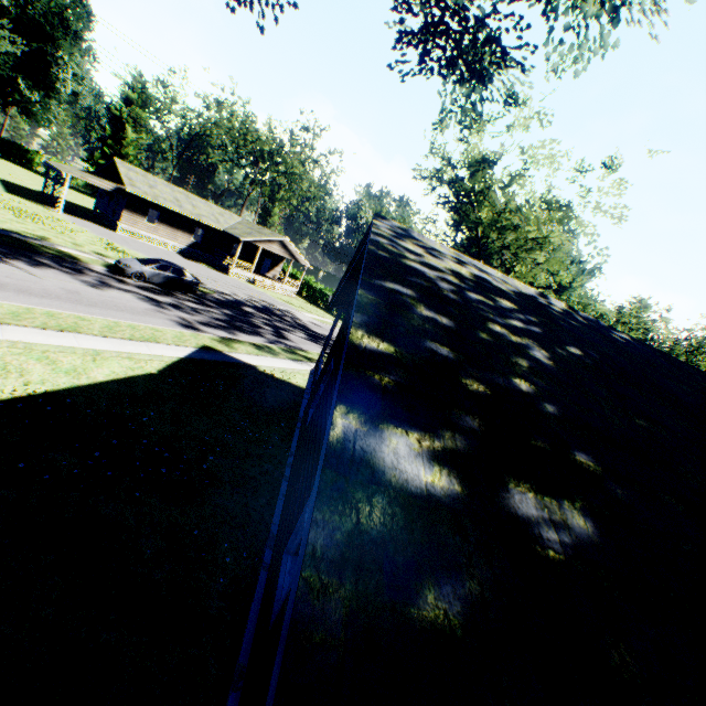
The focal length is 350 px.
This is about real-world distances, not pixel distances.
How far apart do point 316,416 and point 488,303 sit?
4.71m

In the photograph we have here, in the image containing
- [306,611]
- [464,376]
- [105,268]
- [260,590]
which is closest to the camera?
[306,611]

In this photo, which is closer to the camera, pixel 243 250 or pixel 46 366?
pixel 46 366

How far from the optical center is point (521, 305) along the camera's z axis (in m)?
4.80

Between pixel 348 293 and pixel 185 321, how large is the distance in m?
12.3

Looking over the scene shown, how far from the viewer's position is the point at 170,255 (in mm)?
36750

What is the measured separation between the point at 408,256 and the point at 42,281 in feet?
59.5

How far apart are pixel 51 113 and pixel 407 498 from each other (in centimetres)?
7037

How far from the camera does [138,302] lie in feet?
59.8

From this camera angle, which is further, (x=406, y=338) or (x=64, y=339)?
(x=64, y=339)

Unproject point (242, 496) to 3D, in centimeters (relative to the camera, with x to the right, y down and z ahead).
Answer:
(-261, 339, 831)

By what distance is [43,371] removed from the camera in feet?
31.4

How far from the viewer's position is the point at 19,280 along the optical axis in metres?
14.5

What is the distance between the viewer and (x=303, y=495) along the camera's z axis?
5121mm

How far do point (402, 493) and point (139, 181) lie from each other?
45206mm

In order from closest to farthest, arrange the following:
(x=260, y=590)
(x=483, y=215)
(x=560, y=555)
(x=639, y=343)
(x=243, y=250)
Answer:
(x=560, y=555) → (x=260, y=590) → (x=639, y=343) → (x=483, y=215) → (x=243, y=250)

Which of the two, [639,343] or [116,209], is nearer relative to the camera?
[639,343]

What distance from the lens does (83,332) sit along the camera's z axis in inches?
488

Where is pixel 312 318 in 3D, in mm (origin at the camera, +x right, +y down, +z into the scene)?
(-4220, -3642, 37000)

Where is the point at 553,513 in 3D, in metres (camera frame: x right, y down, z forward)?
(0.92, 0.74, 1.62)

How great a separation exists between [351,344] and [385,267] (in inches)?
69.2

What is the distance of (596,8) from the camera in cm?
1731

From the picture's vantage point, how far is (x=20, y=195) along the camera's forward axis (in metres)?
32.3
